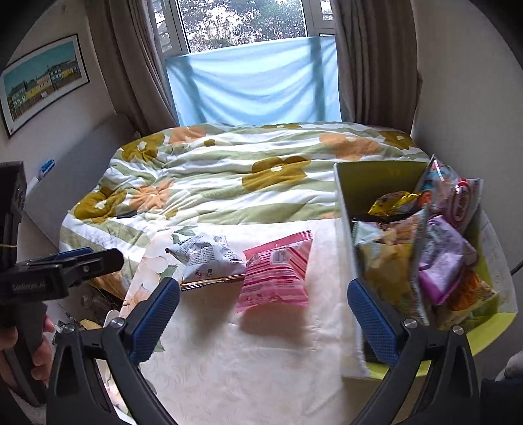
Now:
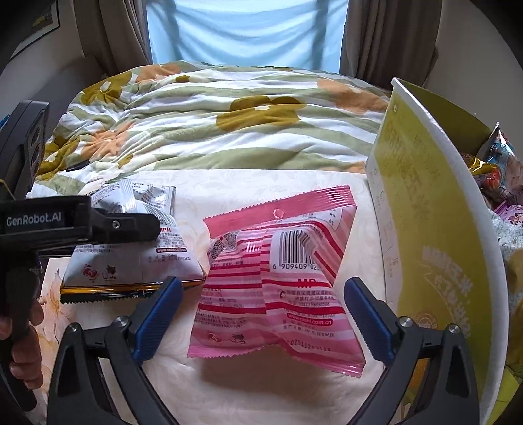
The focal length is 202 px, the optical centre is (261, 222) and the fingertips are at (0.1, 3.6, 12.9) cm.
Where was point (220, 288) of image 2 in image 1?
[252, 274]
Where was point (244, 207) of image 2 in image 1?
[262, 244]
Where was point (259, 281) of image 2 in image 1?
[266, 269]
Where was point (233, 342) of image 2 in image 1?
[257, 299]
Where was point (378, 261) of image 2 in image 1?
[337, 267]
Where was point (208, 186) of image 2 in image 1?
[243, 234]
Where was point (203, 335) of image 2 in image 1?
[243, 299]
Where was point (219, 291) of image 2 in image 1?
[251, 275]
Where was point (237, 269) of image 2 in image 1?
[258, 265]
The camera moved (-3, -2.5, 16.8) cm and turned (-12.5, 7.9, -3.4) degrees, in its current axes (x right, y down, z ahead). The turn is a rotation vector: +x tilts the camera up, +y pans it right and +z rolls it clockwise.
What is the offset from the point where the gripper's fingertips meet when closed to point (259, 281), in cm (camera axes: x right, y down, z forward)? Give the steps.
Same point in image 1: (266, 269)
Lens distortion: small
Corrected for the turn = (266, 269) rotated by (12.5, -7.9, 3.4) degrees = (237, 224)
Shift in y = 224 - 281 = -57 px
Pixels from centre = 224 - 222 = 2 px
Depth = (focal length * move down - pixels from centre * move ahead) / shift = (202 * (-2.5) - 2 * 16.8) / (-57) = (-505 - 33.6) / (-57) = -538.6 / (-57) = 9.4 cm
Right of the camera = (x - centre x) * depth / focal length = (259 - 261) * 9.4 / 202 = -0.1 cm
Down from the camera = (y - centre y) * depth / focal length = (281 - 222) * 9.4 / 202 = 2.7 cm
From the fingertips = (right, down, depth) - fingertips = (-0.1, 2.7, 9.4) - (0.1, 3.6, 12.9) = (-0.2, -0.9, -3.5) cm
If I closed now, would that point be between the fingertips? maybe
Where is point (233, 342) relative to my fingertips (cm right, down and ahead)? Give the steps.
Same point in image 1: (257, 299)
Lens distortion: large, but it has little effect on this depth
Corrected for the turn = (257, 299) rotated by (12.5, -7.9, 3.4) degrees = (227, 251)
Shift in y = 251 - 342 = -91 px
Pixels from centre = 251 - 222 = 29 px
Depth = (focal length * move down - pixels from centre * move ahead) / shift = (202 * (-2.5) - 29 * 16.8) / (-91) = (-505 - 487.2) / (-91) = -992.2 / (-91) = 10.9 cm
Right of the camera: about -1.7 cm
Down from the camera: about 7.4 cm
From the fingertips = (right, down, depth) - fingertips = (-1.7, 7.4, 10.9) - (0.1, 3.6, 12.9) = (-1.8, 3.8, -2.0) cm
If I closed now, would that point be between the fingertips? no
